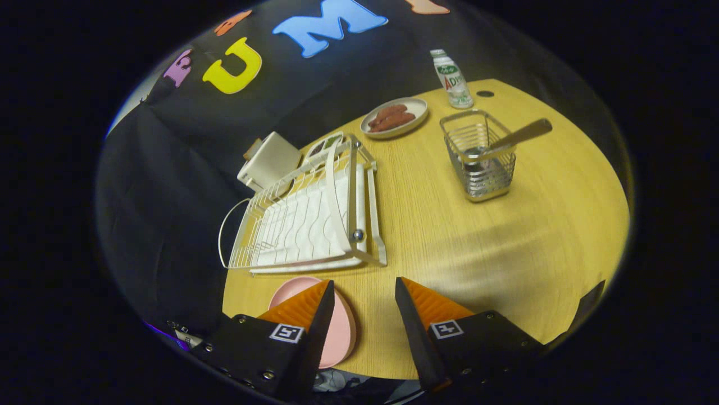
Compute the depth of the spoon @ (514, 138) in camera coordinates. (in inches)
4.9 in
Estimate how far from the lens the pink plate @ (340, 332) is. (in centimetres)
20.5 cm
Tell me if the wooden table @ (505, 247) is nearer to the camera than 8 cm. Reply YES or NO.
NO
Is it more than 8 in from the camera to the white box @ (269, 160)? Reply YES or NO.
YES
